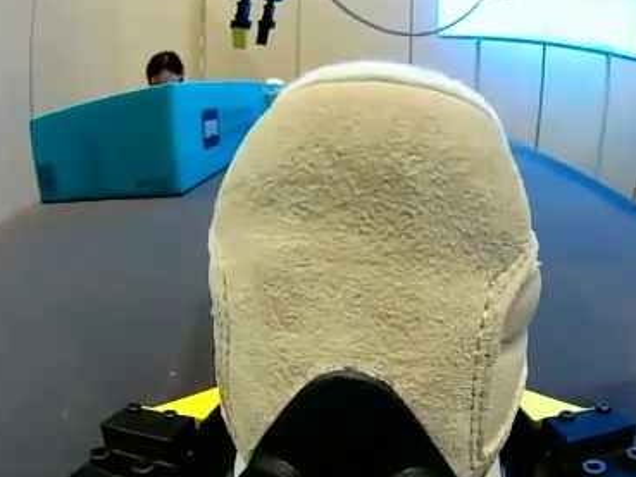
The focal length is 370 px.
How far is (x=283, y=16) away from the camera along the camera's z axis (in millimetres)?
2264

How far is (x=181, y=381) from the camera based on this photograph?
15.4 centimetres

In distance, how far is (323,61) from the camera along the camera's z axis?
7.485 ft

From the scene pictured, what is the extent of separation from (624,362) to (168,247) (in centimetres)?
33.8

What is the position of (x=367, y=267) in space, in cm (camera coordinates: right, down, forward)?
(0.7, 0.4, 5.4)

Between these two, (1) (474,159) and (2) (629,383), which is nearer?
(1) (474,159)

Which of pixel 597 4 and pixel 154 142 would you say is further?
pixel 597 4

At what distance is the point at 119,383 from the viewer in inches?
5.93

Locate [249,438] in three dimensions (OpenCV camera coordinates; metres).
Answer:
(-0.015, 0.039, 0.063)

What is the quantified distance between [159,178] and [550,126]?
2.128m

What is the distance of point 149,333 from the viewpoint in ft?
0.618

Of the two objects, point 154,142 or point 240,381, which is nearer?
point 240,381

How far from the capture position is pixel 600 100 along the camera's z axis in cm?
152.9

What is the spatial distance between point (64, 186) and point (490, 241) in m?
0.592

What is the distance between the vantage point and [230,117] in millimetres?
567

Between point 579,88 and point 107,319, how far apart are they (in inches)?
91.20

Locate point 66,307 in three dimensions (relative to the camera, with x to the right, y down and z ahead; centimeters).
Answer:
(-18.0, 4.5, 21.0)

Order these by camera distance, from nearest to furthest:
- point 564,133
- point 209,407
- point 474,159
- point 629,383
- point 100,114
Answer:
point 474,159
point 209,407
point 629,383
point 100,114
point 564,133

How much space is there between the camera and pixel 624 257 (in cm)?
24.1

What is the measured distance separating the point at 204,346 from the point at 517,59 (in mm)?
2239

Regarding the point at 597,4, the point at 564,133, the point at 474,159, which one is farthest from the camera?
the point at 564,133

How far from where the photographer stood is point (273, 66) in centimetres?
244.1

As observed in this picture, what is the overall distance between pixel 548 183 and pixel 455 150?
1.767 feet
